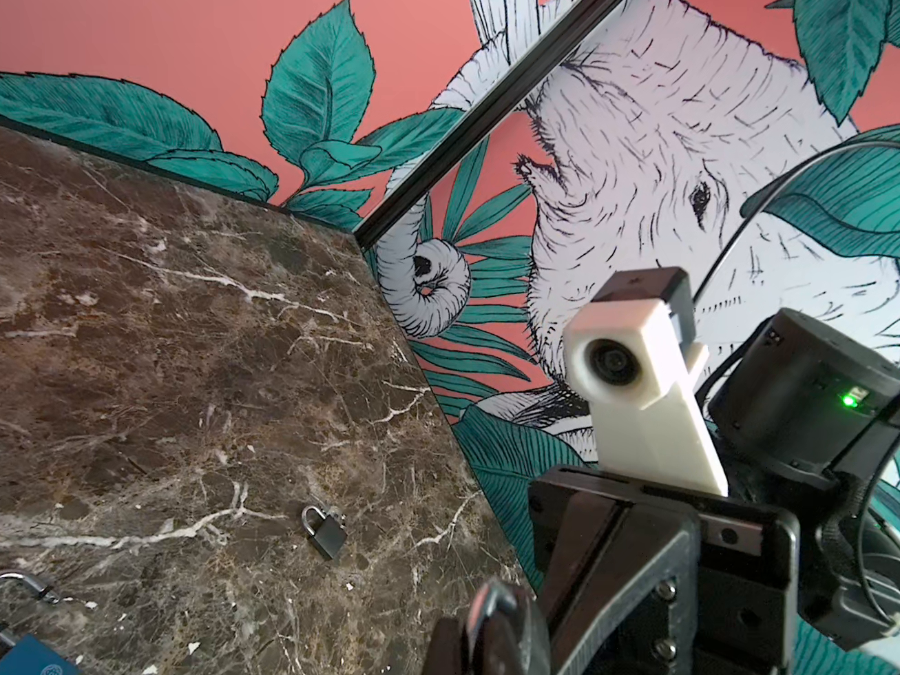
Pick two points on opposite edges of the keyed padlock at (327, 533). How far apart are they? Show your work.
Physical size ≈ 5.2 cm
Edge pixels: (304, 508), (341, 548)
Apparent size = √((341 - 304)² + (548 - 508)²) = 54 px
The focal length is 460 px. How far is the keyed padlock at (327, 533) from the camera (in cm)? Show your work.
Depth = focal length × physical size / apparent size = 460 × 5.2 / 54 = 44.3 cm
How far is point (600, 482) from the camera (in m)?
0.199
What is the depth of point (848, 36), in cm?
56.4
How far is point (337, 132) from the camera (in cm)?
66.9
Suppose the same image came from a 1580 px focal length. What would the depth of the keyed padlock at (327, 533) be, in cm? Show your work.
Depth = focal length × physical size / apparent size = 1580 × 5.2 / 54 = 152.1 cm
